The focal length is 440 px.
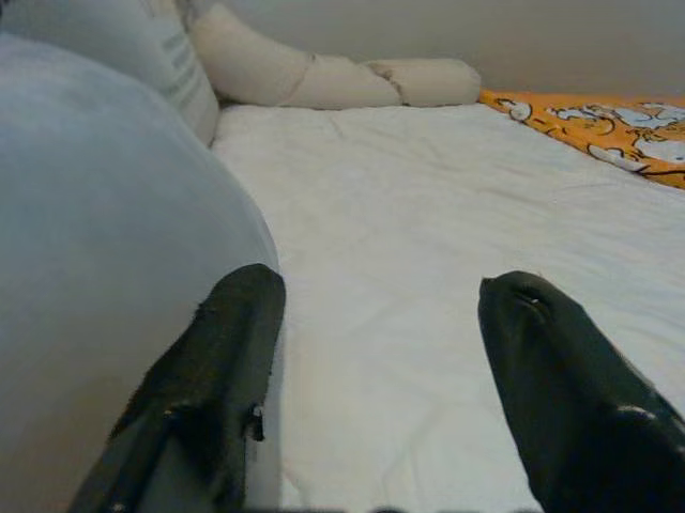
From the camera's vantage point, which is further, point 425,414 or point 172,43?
point 172,43

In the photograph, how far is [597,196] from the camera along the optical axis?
0.672m

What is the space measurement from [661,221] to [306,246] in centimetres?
49.9

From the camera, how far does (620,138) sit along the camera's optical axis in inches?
35.03

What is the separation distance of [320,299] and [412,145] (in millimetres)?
504

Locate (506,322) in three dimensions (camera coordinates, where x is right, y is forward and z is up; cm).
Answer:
(3.2, 8.6, -1.3)

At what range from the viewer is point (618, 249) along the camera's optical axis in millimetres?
533

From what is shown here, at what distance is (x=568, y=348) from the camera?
0.069m

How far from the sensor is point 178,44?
22.96 inches

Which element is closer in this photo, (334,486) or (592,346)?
(592,346)

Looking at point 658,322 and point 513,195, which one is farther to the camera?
point 513,195

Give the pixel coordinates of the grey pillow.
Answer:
(96, 278)

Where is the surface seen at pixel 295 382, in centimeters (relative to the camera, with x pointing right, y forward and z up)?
(-3.7, 32.2, -9.2)

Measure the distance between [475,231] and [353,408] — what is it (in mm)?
325

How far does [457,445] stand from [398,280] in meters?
0.191

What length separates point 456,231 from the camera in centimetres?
54.9

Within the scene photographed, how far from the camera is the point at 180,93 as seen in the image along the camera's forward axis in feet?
1.688

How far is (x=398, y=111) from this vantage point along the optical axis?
1022 millimetres
